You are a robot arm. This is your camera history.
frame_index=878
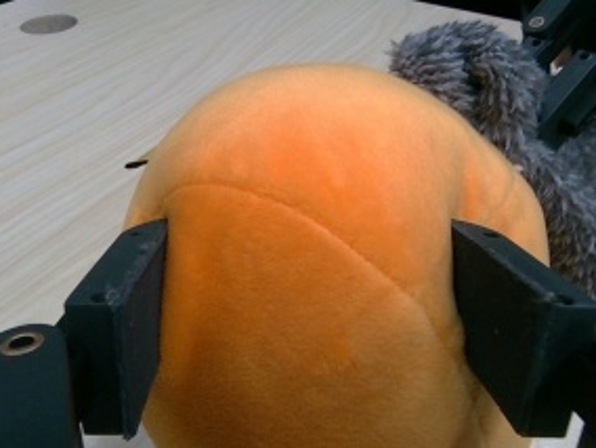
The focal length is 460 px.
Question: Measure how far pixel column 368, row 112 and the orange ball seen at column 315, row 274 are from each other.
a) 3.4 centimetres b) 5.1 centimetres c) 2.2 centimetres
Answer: a

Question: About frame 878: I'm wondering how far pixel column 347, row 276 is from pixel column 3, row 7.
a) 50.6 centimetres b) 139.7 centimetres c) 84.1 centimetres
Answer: a

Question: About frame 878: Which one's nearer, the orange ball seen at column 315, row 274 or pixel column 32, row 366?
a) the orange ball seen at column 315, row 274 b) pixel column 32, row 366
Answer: b

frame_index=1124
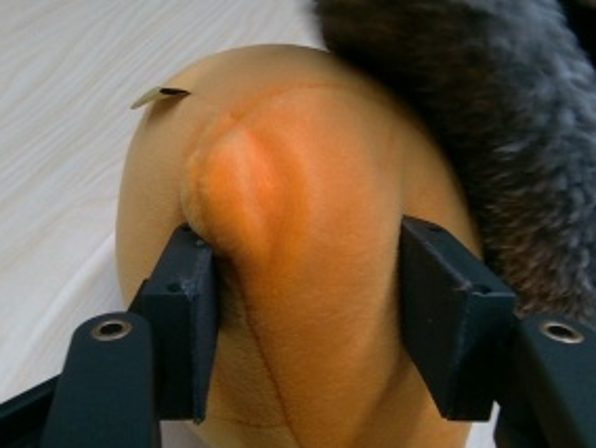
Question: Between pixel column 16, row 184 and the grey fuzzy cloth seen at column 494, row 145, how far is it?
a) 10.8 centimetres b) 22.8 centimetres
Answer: b

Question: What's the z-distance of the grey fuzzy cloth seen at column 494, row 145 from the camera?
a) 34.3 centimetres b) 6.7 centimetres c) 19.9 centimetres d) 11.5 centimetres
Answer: d

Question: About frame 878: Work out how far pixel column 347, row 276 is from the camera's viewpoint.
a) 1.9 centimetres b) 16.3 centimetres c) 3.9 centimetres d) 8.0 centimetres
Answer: d

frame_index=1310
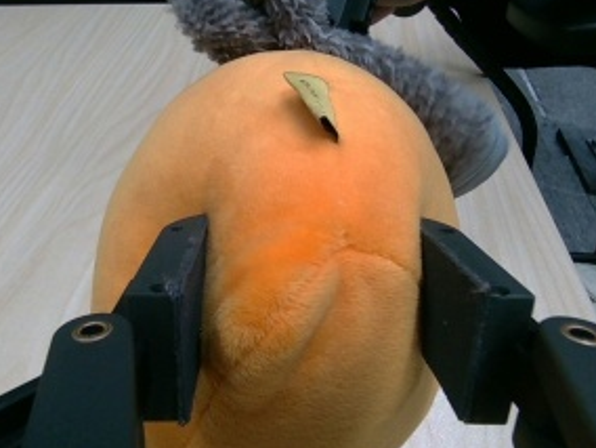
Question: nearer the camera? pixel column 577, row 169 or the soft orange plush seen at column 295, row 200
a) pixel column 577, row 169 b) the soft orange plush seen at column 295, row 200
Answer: b

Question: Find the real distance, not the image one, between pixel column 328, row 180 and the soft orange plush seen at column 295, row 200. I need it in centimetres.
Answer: 0.7 centimetres.

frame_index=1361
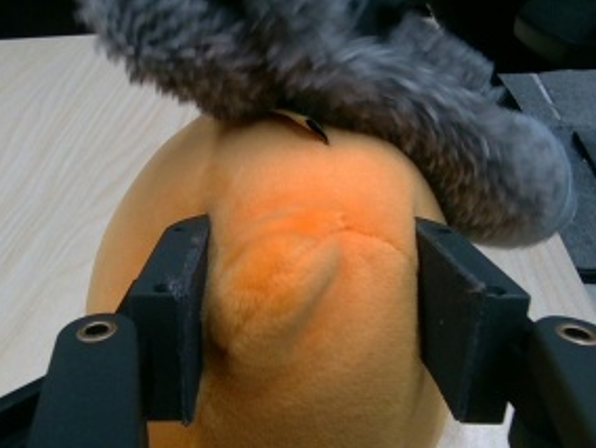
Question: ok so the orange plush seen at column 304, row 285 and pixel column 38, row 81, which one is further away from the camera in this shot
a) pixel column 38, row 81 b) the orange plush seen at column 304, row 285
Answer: a

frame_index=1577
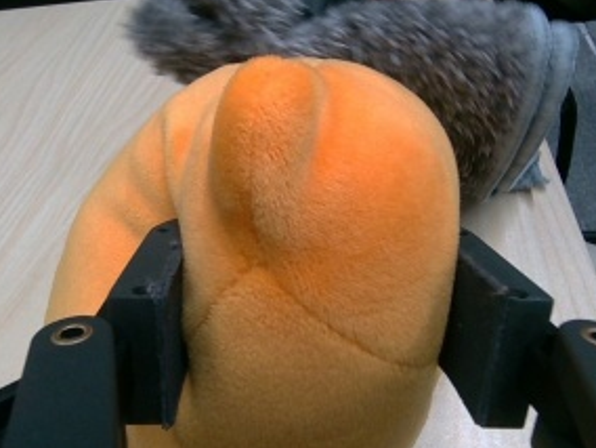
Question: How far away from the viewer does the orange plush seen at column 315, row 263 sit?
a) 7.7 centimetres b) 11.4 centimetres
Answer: a

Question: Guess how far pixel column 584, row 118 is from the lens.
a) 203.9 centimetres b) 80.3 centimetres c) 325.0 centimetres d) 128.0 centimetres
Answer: d

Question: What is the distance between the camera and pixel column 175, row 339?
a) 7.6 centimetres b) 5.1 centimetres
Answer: a

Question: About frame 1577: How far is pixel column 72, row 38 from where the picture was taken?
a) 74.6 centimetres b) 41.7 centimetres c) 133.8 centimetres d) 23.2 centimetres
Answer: b

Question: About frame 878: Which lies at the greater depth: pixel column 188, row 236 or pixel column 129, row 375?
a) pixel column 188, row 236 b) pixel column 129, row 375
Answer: a

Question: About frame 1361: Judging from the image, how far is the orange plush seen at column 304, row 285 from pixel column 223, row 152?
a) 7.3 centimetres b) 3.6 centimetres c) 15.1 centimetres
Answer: b

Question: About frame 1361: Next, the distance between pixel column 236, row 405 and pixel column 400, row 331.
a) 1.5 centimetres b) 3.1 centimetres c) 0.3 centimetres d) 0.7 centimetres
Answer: b

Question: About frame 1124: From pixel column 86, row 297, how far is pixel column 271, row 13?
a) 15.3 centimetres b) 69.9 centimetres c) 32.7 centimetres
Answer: c

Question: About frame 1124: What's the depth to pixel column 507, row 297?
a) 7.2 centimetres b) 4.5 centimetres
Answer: a

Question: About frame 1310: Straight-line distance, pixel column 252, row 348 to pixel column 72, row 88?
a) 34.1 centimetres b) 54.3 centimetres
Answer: a

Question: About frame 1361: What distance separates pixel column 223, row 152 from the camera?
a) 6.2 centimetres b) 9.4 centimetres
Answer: b

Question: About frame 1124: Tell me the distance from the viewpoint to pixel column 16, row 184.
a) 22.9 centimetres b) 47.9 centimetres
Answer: a

